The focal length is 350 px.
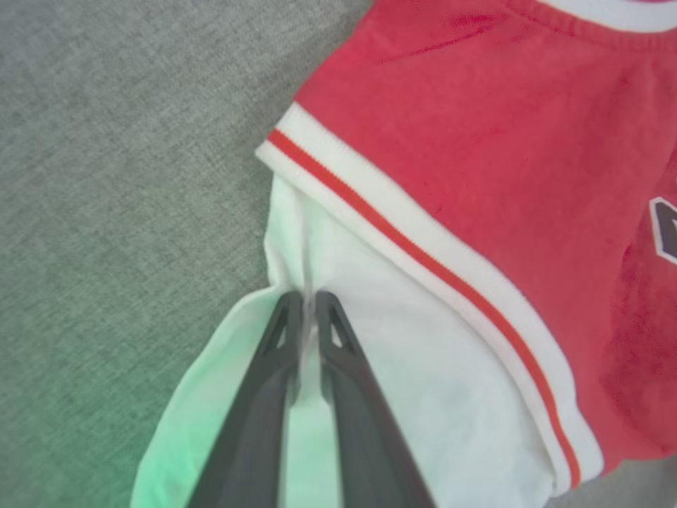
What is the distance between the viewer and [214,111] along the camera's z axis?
0.338 ft

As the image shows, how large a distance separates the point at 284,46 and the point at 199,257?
0.072 metres

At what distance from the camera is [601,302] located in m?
0.130

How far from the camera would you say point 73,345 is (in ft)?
0.312

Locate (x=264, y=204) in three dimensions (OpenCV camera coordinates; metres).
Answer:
(-0.024, -0.016, 0.110)

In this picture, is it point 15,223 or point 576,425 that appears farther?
point 576,425

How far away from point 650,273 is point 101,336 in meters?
0.200

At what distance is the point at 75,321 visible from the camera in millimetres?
95

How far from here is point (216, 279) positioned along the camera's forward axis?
10.7cm

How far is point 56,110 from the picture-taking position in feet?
0.293

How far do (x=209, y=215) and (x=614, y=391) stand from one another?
0.160 m

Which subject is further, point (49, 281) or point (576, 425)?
point (576, 425)

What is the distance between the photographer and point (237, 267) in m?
0.109

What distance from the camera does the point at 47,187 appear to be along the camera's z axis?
0.296 ft

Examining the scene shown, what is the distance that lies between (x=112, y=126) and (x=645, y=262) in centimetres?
19.8

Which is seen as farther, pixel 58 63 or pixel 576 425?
pixel 576 425

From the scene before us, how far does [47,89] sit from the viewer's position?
88 millimetres

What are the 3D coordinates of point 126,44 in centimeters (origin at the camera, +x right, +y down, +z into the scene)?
(-6.2, -6.1, 9.4)

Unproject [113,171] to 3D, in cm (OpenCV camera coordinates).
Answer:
(-6.5, -2.4, 9.5)

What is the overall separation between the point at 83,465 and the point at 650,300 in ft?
0.686
